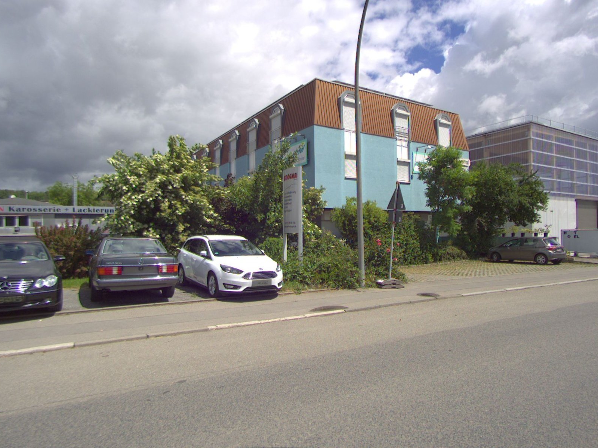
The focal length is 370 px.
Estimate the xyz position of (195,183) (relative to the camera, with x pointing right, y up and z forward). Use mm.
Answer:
(-4181, 1569, 14659)

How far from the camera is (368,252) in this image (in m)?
11.7

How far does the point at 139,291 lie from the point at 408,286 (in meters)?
7.31

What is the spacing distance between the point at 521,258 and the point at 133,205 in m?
22.0

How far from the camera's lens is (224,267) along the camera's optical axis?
27.8 ft

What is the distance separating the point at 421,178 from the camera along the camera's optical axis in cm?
2767

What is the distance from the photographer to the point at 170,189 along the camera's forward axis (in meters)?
13.6

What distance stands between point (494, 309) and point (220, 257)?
605cm

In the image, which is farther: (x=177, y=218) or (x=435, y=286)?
(x=177, y=218)

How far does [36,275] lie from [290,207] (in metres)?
7.03

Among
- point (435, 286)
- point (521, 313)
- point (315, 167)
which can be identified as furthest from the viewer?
point (315, 167)

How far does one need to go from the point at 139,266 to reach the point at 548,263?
20.4 m

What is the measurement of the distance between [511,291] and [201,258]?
834cm

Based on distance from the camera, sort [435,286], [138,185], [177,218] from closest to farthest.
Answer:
[435,286], [138,185], [177,218]

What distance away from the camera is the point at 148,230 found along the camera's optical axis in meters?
13.1

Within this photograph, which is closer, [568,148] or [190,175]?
[190,175]

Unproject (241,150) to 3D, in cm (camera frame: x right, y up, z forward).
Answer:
(-483, 590, 3049)

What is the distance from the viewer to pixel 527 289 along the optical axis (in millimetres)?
10736

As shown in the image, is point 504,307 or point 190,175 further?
point 190,175

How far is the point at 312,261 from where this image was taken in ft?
36.4

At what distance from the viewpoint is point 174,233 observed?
1352 cm

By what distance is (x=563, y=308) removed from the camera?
7858 millimetres

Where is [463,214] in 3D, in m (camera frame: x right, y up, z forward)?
(11.43, 0.65, 26.34)
